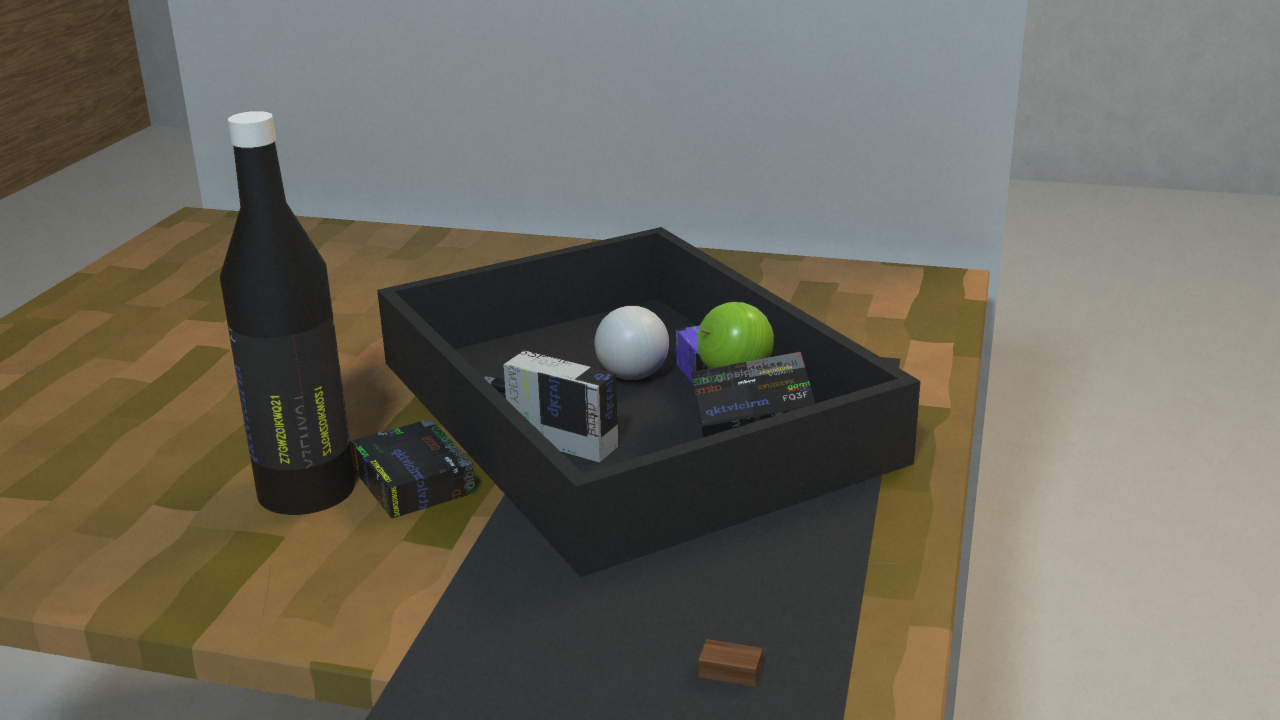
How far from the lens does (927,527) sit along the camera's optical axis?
100.7 centimetres

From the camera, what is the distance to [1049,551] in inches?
92.33

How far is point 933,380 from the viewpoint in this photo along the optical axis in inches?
48.01

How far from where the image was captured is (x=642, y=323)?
119.1 centimetres

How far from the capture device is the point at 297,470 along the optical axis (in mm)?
1024

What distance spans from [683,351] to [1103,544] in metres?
1.41

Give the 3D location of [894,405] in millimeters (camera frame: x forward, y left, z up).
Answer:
(1051, -197, -35)

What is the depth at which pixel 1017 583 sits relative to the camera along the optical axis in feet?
7.43

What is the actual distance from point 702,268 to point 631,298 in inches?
4.22

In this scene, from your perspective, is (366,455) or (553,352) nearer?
(366,455)

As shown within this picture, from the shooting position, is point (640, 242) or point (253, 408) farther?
point (640, 242)

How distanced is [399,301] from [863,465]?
0.44 m

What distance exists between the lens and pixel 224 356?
1.29 m

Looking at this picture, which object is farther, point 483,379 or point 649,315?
point 649,315

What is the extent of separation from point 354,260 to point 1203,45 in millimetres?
3071

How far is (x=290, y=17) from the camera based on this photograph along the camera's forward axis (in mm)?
1593

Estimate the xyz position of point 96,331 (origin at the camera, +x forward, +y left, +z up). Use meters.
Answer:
(1.353, 0.541, 0.028)

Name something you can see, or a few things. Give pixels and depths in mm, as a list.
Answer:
- box (565,403): 1088 mm
